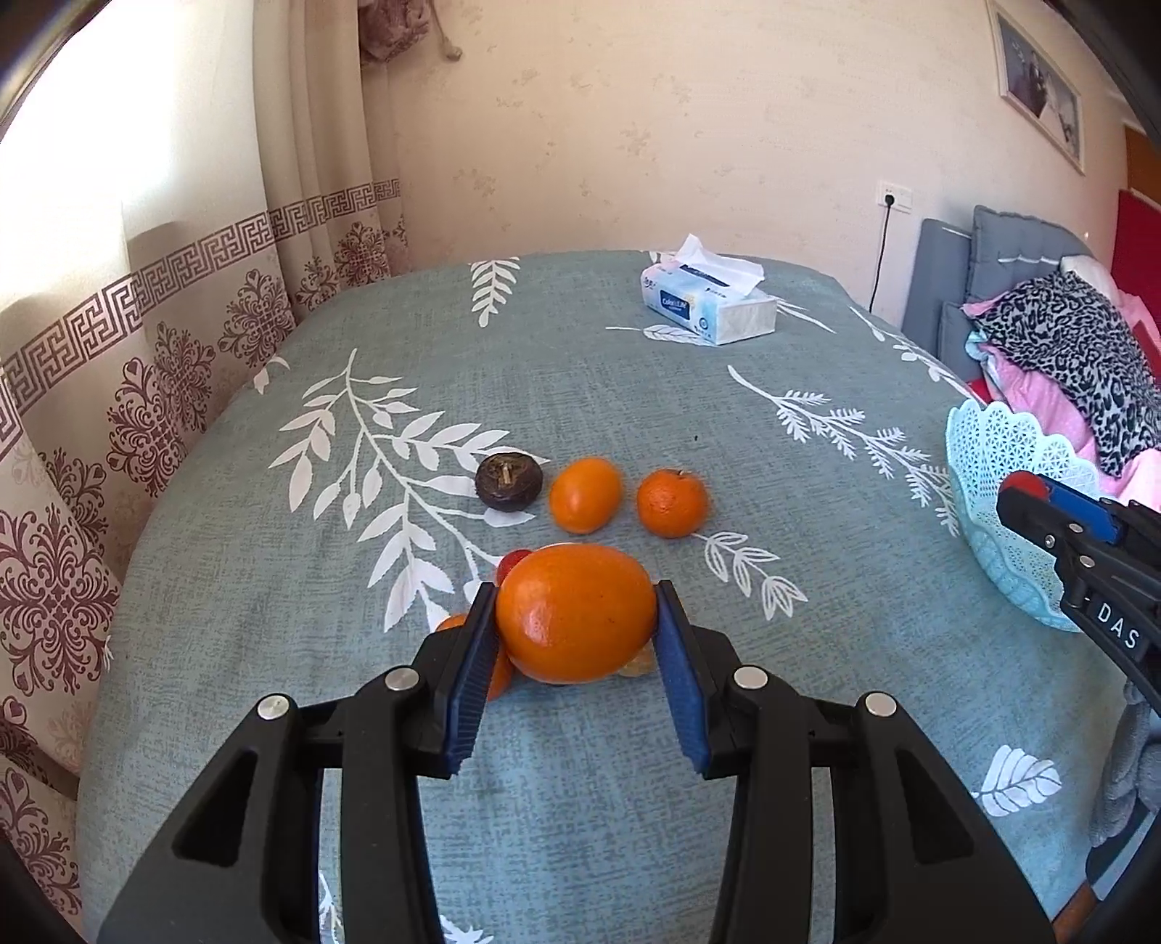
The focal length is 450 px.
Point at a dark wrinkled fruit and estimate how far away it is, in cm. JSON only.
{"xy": [509, 480], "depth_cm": 24.9}
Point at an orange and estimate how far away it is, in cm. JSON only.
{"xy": [574, 608], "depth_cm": 10.0}
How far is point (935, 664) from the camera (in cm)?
16.1
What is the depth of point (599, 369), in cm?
36.6
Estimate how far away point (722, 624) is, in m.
0.200
